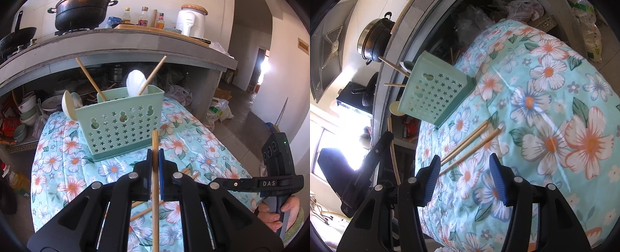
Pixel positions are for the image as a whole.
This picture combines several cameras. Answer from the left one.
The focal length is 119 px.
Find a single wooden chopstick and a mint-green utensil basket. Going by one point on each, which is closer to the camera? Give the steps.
Single wooden chopstick: at (155, 186), depth ≈ 10.4 cm
Mint-green utensil basket: at (124, 124), depth ≈ 23.7 cm
Comparison: 10.4 < 23.7
Closer to the camera: single wooden chopstick
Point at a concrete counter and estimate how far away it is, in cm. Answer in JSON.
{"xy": [135, 42], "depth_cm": 30.4}
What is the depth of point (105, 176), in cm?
21.9
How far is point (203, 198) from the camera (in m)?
0.063
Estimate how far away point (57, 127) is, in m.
0.294
